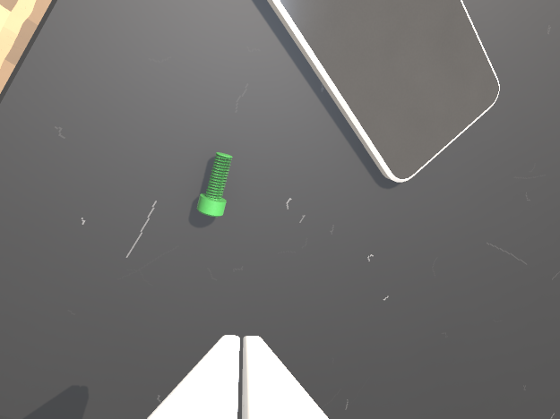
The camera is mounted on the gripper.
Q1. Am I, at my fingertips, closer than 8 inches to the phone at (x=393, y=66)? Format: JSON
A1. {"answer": true}

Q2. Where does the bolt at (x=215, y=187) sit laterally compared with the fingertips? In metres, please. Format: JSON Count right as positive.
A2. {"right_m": -0.013}

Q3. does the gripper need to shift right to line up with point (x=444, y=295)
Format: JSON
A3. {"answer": true}

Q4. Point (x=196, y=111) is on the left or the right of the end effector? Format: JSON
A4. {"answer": "left"}

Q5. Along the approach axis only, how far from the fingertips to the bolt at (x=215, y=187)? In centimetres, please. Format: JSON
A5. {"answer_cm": 10.4}

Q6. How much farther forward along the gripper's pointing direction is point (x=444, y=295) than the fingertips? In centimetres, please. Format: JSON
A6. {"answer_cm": 15.2}

